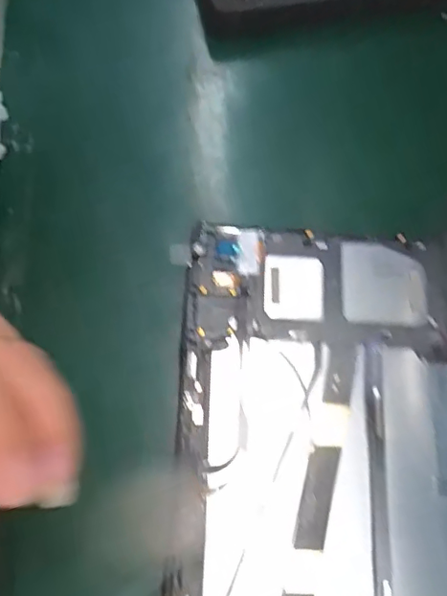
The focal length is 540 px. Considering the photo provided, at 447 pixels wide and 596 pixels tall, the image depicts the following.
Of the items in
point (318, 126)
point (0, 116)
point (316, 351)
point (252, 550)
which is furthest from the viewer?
point (318, 126)

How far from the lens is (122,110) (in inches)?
13.88

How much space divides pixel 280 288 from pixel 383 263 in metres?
0.055

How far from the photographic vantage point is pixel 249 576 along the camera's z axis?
0.229 m

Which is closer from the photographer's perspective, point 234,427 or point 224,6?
point 234,427

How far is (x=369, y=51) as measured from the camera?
386mm

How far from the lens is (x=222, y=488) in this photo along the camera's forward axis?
0.239m

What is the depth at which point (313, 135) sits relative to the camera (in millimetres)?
434

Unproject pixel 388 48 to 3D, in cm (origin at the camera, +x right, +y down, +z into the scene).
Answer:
(11.4, -17.3, 38.7)

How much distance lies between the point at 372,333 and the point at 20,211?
0.202 metres

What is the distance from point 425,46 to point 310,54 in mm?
83

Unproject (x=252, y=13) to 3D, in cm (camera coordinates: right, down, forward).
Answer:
(1.7, -17.3, 33.7)

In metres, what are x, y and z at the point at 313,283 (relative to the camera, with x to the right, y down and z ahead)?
(0.045, -0.007, 0.273)

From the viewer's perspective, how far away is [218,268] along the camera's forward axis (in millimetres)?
271

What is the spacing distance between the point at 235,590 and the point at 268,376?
0.306 feet

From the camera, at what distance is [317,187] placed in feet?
1.541

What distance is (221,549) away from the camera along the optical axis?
0.757 ft

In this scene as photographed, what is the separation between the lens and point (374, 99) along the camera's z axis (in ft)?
1.374

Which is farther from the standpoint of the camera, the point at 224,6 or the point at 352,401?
the point at 224,6

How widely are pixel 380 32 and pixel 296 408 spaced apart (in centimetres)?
27.0

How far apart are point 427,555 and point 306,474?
0.197 ft

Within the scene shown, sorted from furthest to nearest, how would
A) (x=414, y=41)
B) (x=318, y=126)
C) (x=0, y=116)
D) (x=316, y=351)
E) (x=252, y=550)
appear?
(x=318, y=126) → (x=414, y=41) → (x=0, y=116) → (x=316, y=351) → (x=252, y=550)
